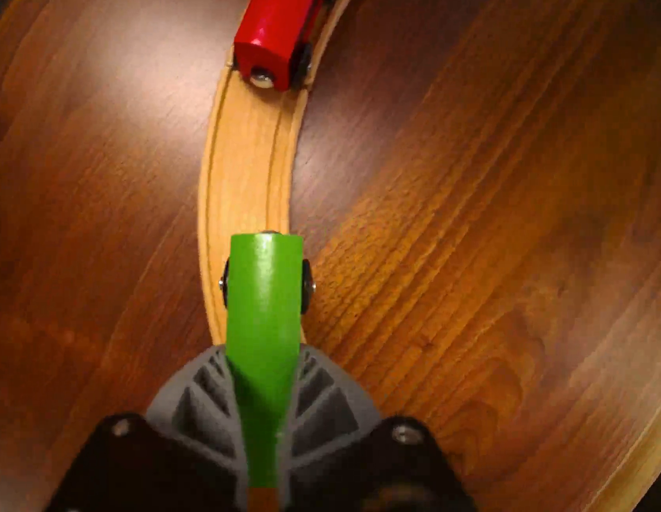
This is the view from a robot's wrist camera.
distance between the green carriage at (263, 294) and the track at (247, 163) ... 71 millimetres
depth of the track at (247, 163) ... 161 millimetres
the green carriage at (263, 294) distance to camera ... 115 millimetres
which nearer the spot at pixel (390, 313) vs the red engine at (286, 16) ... the red engine at (286, 16)
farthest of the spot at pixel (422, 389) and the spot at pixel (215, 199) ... the spot at pixel (422, 389)
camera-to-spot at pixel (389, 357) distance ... 185 millimetres
